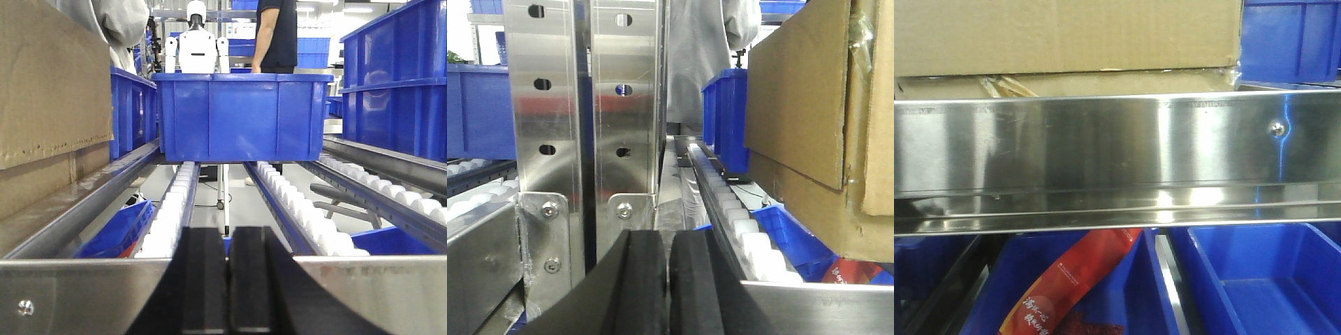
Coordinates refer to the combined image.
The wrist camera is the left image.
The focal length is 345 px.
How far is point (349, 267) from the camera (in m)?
0.205
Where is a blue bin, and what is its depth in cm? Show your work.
Position in the image: (241, 116)
Edge pixels: (159, 117), (324, 118)
Size in the image = sqrt((324 - 159)**2 + (118 - 117)**2) = 165 px
True size ~ 33.1 cm
Distance = focal length * true size / size in the image = 345 * 33.1 / 165 = 69.2 cm
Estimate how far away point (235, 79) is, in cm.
65.4
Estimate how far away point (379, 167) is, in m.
0.708
